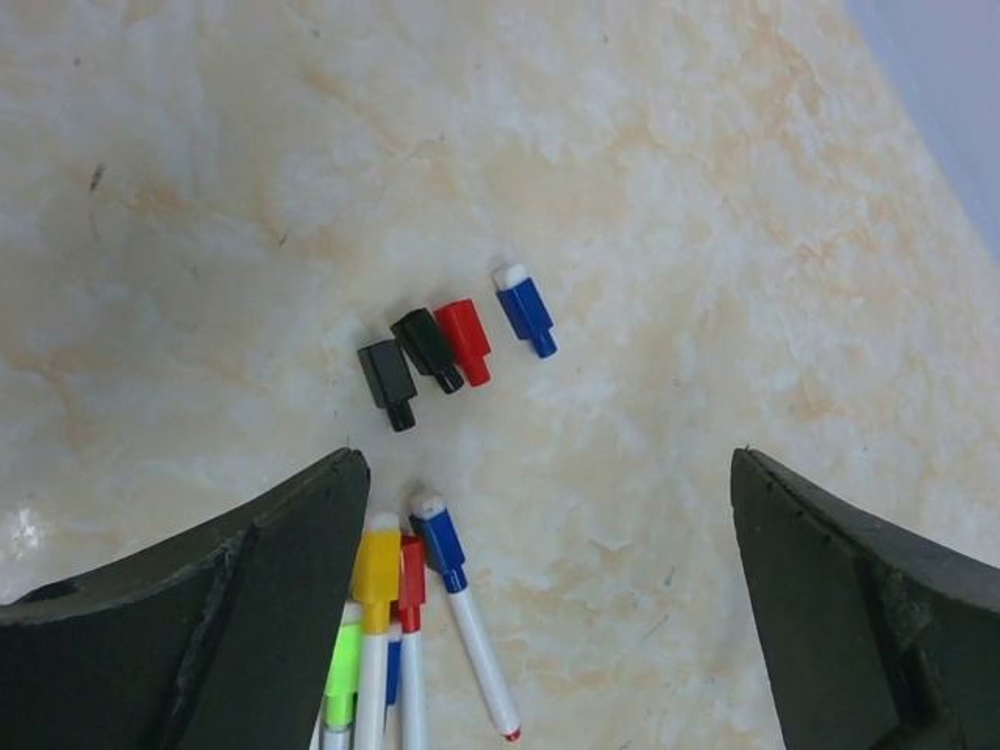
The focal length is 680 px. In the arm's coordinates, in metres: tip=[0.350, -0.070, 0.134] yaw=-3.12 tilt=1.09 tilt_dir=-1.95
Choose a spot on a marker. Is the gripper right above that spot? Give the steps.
Marker: at (425, 503)
Going straight down, the gripper lands at: (349, 451)
Error right in the picture ≈ 0.026 m
Error up in the picture ≈ -0.020 m
Picture right, in the arm's axes = (cos(yaw), sin(yaw)) = (cos(-3.12), sin(-3.12)) = (-1.000, -0.022)
Picture up, in the arm's axes = (-sin(yaw), cos(yaw)) = (0.022, -1.000)
Move = error right · picture right + error up · picture up = 0.026 · (-1.000, -0.022) + (-0.020) · (0.022, -1.000) = (-0.026, 0.019) m
Goal = tip + move = (0.350, -0.070) + (-0.026, 0.019) = (0.324, -0.051) m
Length of the move = √((-0.026)² + 0.019²) = 0.032 m
Lined up (within 0.02 m)? 0.032 ≥ 0.02, so no
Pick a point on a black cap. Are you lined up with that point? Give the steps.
Black cap: at (416, 332)
Going straight down, the gripper lands at: (349, 451)
Error right in the picture ≈ 0.020 m
Error up in the picture ≈ 0.045 m
Picture right, in the arm's axes = (cos(yaw), sin(yaw)) = (cos(-3.12), sin(-3.12)) = (-1.000, -0.022)
Picture up, in the arm's axes = (-sin(yaw), cos(yaw)) = (0.022, -1.000)
Move = error right · picture right + error up · picture up = 0.020 · (-1.000, -0.022) + 0.045 · (0.022, -1.000) = (-0.019, -0.045) m
Goal = tip + move = (0.350, -0.070) + (-0.019, -0.045) = (0.331, -0.115) m
Length of the move = √((-0.019)² + (-0.045)²) = 0.049 m
Lined up (within 0.02 m)? 0.049 ≥ 0.02, so no
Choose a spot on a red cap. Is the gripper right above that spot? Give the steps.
Red cap: at (458, 319)
Going straight down, the gripper lands at: (349, 451)
Error right in the picture ≈ 0.037 m
Error up in the picture ≈ 0.050 m
Picture right, in the arm's axes = (cos(yaw), sin(yaw)) = (cos(-3.12), sin(-3.12)) = (-1.000, -0.022)
Picture up, in the arm's axes = (-sin(yaw), cos(yaw)) = (0.022, -1.000)
Move = error right · picture right + error up · picture up = 0.037 · (-1.000, -0.022) + 0.050 · (0.022, -1.000) = (-0.036, -0.051) m
Goal = tip + move = (0.350, -0.070) + (-0.036, -0.051) = (0.314, -0.121) m
Length of the move = √((-0.036)² + (-0.051)²) = 0.062 m
Lined up (within 0.02 m)? 0.062 ≥ 0.02, so no
